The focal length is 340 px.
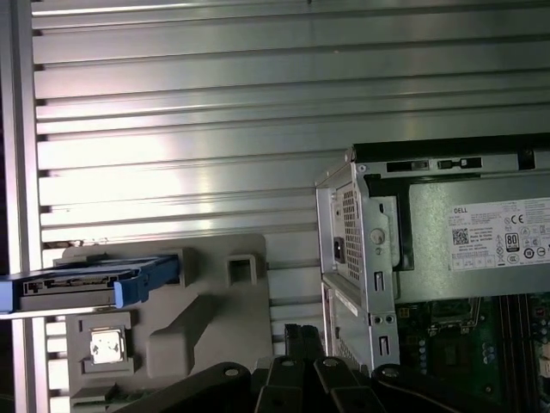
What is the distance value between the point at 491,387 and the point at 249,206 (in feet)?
1.048

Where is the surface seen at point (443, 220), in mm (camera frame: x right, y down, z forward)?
(109, 6, 218)

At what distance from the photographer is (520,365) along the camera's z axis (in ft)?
1.157

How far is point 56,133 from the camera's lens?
0.374 m

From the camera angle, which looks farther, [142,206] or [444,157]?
[142,206]

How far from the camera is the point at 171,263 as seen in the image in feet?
1.015

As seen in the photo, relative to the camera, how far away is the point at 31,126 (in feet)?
1.221

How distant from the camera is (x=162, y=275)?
0.928 feet

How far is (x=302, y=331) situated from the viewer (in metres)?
0.151

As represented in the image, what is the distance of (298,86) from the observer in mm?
381

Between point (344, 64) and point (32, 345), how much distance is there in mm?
463

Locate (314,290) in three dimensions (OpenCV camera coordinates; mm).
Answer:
(43, 87, 373)

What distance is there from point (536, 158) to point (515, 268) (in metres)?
0.071

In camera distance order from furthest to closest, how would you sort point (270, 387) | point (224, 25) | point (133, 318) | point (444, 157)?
point (224, 25)
point (133, 318)
point (444, 157)
point (270, 387)

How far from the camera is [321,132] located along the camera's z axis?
0.380m

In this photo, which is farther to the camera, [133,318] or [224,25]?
[224,25]

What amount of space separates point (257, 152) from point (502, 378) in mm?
354
